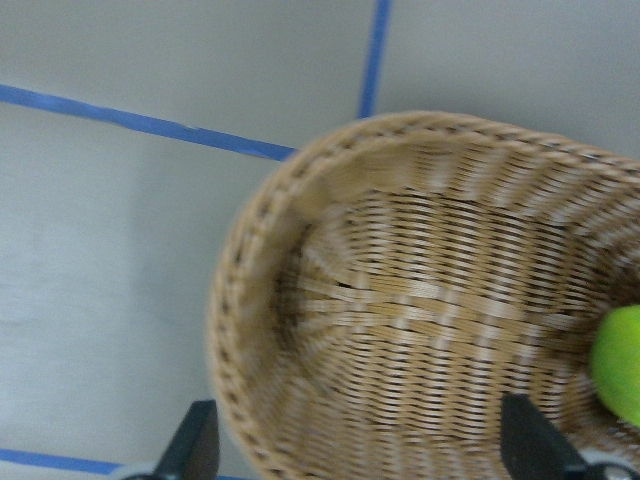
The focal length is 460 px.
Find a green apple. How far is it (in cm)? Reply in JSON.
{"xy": [616, 345], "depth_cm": 28.9}
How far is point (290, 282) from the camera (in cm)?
30.1
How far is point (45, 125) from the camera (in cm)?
27.7
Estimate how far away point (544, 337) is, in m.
0.33
